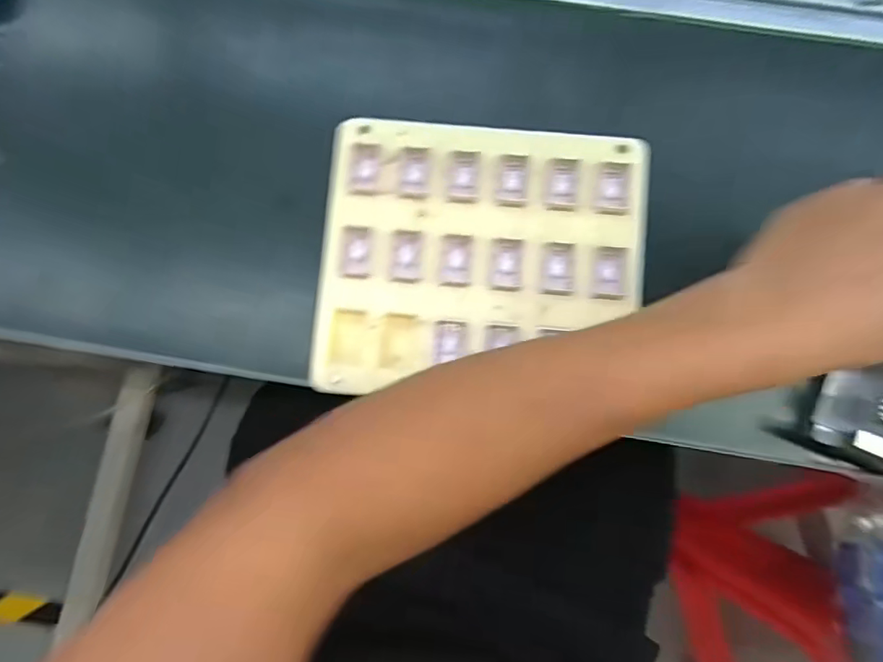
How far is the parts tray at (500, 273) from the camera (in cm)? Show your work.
Opposite edges: (320, 262), (644, 262)
Actual size ~ 20.5 cm
Size in pixels = 644 - 320 = 324 px
Focal length ~ 520 px
Depth = focal length * actual size / size in pixels = 520 * 20.5 / 324 = 32.9 cm
